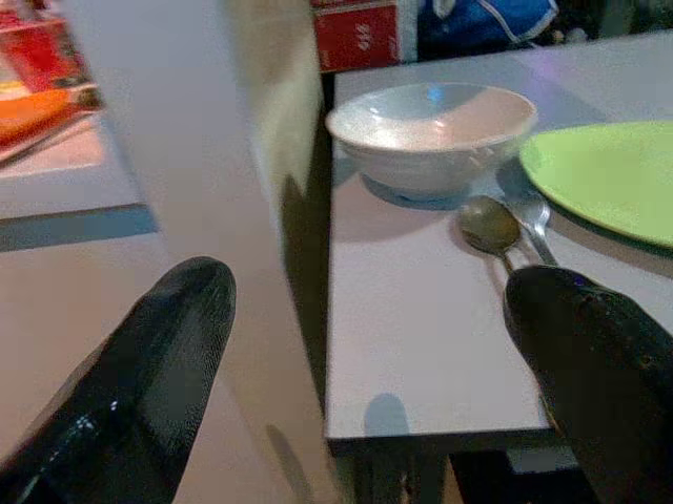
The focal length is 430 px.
**Question:** From where the camera stands, is pixel (282,154) or pixel (160,44) closer?
**Answer:** pixel (160,44)

**Question:** Which is at a greater distance from the camera, pixel (161,310) or pixel (38,289)?
**Answer:** pixel (38,289)

**Question:** Estimate depth: pixel (658,286). Answer in centimeters. Roughly is fine.
**Answer:** 23

**Question:** 16 cm — is pixel (51,299) closer than that to the camera?
**Answer:** No.

**Question:** Could you tell me how far apart pixel (38,289) and pixel (160,44) really are, in centimeters? Roughly is fine.
**Answer:** 27

**Question:** what's the real distance pixel (161,310) to pixel (658,286)
Answer in centimeters. Roughly is fine.
**Answer:** 26

